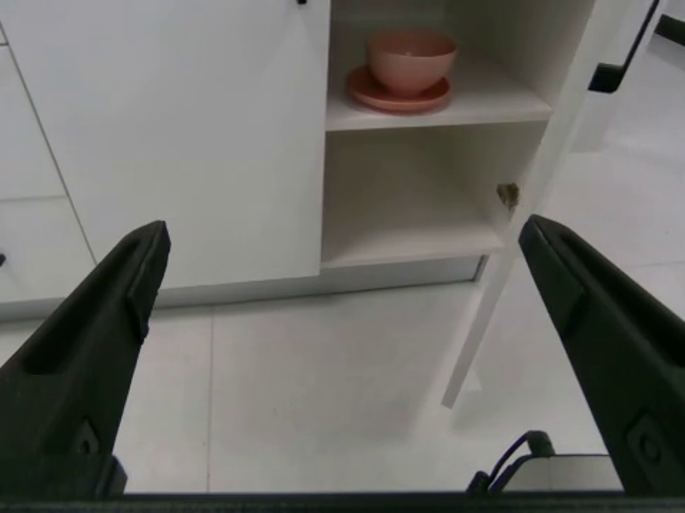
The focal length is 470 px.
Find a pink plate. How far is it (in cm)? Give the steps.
Position in the image: (396, 103)
Edges: (345, 84), (446, 101)
Size in the image = √((446 - 345)² + (101 - 84)²) = 102 px
Physical size ≈ 16.0 cm
Depth = focal length × physical size / size in the image = 470 × 16.0 / 102 = 73.7 cm
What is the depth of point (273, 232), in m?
0.773
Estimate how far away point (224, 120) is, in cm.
63.7
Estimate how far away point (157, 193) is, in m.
0.697
